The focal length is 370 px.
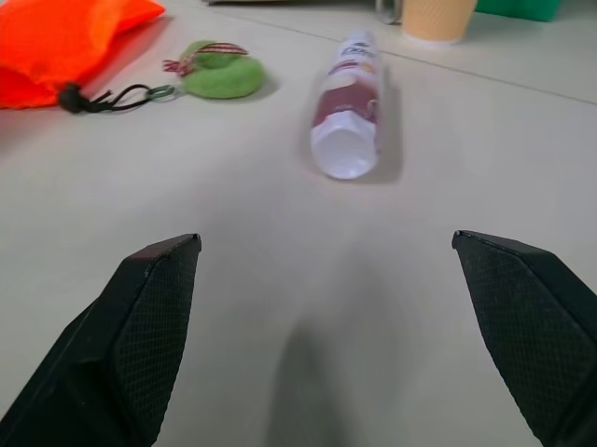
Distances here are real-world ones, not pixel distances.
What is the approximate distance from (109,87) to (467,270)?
283 millimetres

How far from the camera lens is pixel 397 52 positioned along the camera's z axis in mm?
308

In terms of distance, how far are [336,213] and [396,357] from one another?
2.88 inches

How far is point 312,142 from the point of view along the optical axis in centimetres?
18.6

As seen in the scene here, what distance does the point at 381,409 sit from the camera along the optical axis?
0.365 ft

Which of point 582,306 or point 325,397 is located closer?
point 582,306

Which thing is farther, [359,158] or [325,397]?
[359,158]

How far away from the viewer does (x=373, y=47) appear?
248mm

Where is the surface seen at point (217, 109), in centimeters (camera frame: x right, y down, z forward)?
(-5.1, -7.7, 24.7)

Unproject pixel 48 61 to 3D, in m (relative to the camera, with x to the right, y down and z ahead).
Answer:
(-0.172, -0.113, 0.255)

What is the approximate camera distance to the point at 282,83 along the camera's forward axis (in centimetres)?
26.9

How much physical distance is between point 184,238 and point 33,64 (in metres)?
0.240

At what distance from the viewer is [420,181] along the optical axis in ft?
0.616

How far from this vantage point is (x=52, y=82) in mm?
249

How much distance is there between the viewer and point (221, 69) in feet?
0.831

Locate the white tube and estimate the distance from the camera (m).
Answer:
(348, 141), 0.181 m

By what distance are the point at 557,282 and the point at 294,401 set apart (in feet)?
0.268
